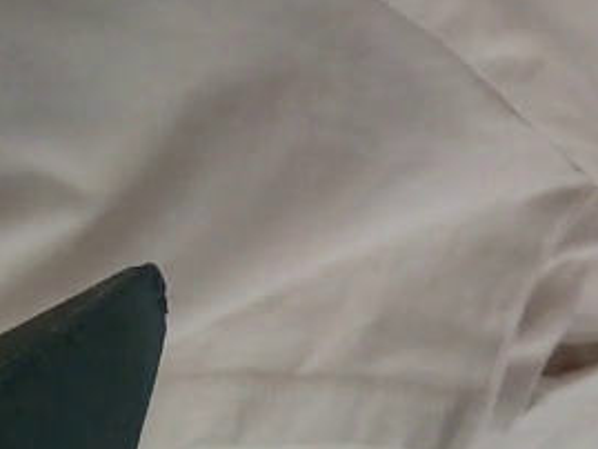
(1) How far back from the lens is point x=381, y=98?
Solution: 20.7 centimetres
(2) Work out how far point x=436, y=378 is from point x=61, y=405.
Solution: 17.0 centimetres
(3) At what distance from the camera does point x=392, y=172 appear?
Solution: 21.9 centimetres
(4) Depth to point x=61, y=405, please.
Solution: 11.4 centimetres
(5) How far is point x=183, y=118 from me, looking through this camera?
Solution: 19.4 centimetres
